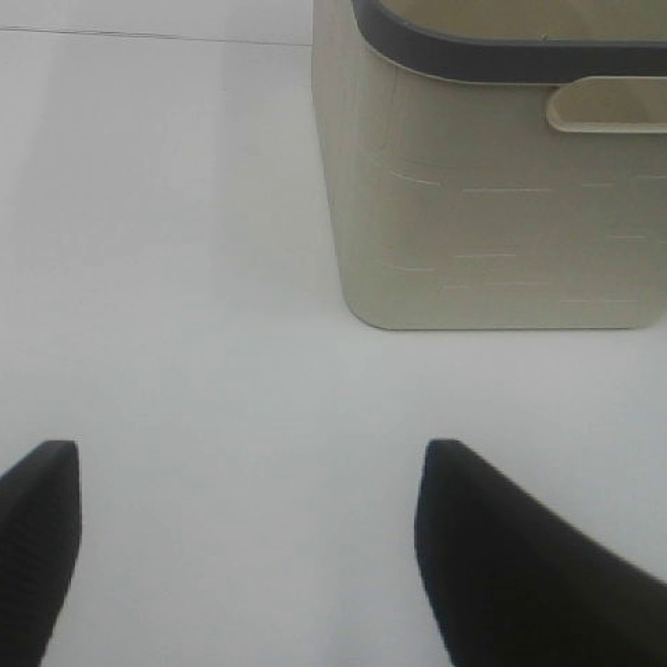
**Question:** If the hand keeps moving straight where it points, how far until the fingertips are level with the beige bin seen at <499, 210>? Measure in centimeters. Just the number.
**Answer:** 26.7

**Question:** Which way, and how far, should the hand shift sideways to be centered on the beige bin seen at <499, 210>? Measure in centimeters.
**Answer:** right by 14.1

